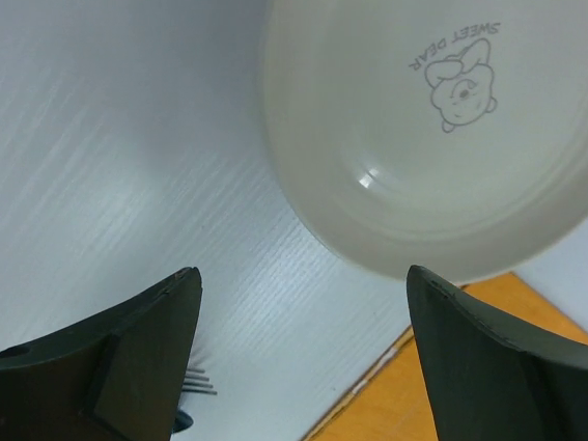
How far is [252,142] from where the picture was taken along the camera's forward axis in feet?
0.625

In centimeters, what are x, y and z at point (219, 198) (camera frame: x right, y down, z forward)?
(-3.6, -1.1, 19.8)

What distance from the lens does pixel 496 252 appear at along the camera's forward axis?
0.717 ft

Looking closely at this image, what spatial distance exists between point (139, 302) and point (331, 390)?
0.616ft

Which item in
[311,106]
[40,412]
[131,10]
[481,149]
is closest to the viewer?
[40,412]

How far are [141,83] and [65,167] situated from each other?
51 millimetres

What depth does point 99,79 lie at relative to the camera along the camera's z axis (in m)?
0.169

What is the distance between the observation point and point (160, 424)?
0.358 feet

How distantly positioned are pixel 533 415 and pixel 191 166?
162 millimetres

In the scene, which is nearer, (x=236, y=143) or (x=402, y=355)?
(x=236, y=143)

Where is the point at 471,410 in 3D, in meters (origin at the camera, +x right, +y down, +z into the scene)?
(0.041, 0.044, 0.091)

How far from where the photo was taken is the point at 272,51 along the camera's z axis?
0.568 ft

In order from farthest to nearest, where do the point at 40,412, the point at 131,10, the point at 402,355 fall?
the point at 402,355 > the point at 131,10 > the point at 40,412

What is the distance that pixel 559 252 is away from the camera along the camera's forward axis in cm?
25.2

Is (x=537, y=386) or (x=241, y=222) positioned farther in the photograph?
(x=241, y=222)

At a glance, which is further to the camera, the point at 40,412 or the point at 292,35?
the point at 292,35

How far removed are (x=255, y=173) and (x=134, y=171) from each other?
5.5cm

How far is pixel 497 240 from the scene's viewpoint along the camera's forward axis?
22.2cm

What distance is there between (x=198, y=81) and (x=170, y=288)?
0.098 m

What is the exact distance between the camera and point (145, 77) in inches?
6.77

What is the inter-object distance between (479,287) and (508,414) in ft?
0.623

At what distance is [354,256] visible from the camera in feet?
0.655

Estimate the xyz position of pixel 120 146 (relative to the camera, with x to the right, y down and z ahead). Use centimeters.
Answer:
(-7.7, -3.3, 18.0)
